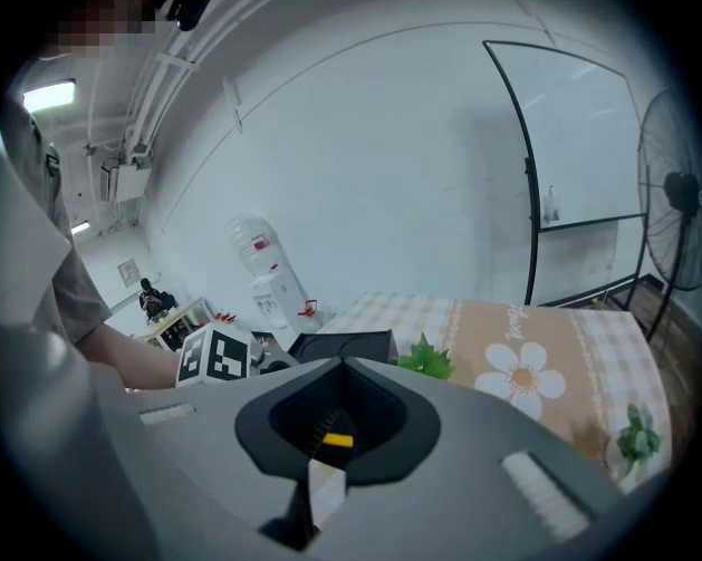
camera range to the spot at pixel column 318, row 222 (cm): 110.7
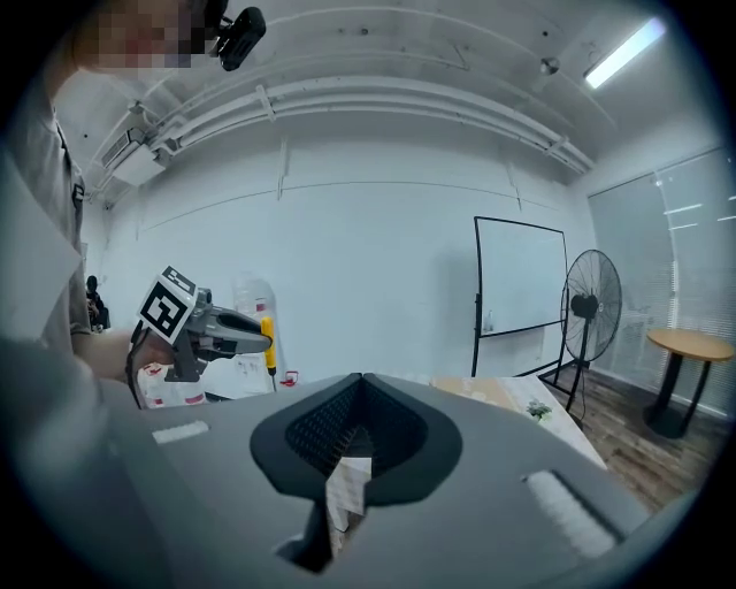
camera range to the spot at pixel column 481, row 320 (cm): 108.8
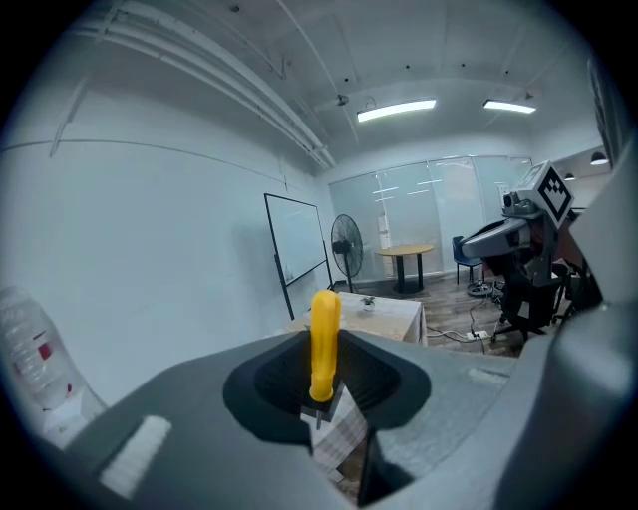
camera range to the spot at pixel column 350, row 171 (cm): 285.1
